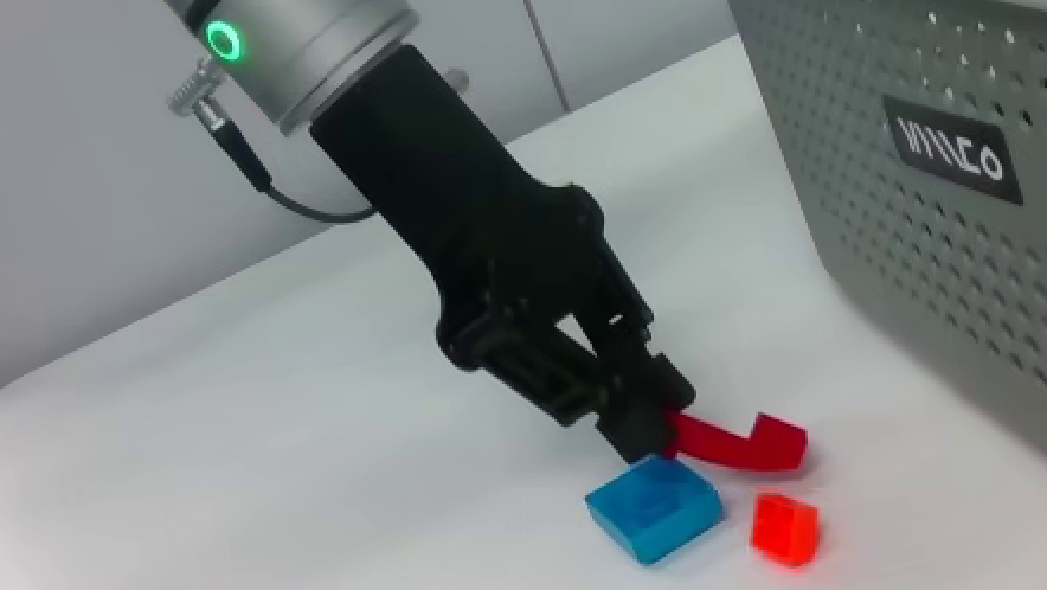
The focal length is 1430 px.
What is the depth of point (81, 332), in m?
0.806
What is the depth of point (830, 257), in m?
0.521
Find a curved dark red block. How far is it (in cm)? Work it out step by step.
Pixel: (733, 439)
Edge pixels: (674, 431), (803, 449)
Apparent span = sqrt((803 - 674)**2 + (449 - 431)**2) = 130 px
Actual span ~ 4.0 cm
Distance = focal length * actual span / apparent span = 1430 * 4.0 / 130 = 44.0 cm
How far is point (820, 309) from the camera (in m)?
0.539
